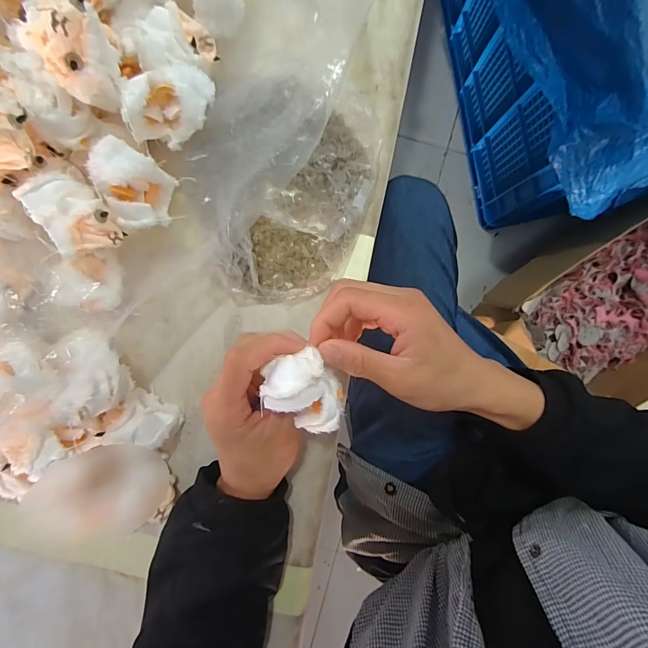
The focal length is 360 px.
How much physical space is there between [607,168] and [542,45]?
23.8 centimetres

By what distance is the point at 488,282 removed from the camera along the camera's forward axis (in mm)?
1011

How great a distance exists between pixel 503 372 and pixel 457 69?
1.00 metres

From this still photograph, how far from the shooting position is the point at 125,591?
328 mm

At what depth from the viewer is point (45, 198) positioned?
25.3 cm

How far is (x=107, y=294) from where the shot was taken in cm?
29.2

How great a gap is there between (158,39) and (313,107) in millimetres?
118

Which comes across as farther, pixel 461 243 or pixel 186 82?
pixel 461 243

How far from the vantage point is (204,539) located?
0.26 meters

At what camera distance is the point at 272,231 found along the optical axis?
314mm

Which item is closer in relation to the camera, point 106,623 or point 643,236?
point 106,623

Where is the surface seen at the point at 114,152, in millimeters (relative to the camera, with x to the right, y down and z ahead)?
(-140, -114, 246)

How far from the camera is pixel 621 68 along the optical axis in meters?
0.51

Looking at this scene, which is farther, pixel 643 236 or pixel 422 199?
pixel 643 236

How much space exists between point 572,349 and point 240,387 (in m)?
0.88

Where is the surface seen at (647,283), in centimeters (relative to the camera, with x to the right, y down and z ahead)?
(72.0, -8.8, 80.8)

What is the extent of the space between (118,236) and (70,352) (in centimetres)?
9.4

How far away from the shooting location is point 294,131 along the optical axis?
253mm

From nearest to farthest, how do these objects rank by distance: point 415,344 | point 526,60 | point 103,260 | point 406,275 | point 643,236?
point 415,344, point 103,260, point 406,275, point 526,60, point 643,236

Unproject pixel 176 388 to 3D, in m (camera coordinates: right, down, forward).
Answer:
(-0.132, 0.059, 0.321)

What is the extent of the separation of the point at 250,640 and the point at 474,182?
3.465 feet

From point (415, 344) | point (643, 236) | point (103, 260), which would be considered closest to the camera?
point (415, 344)

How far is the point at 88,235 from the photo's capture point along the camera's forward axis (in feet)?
0.87
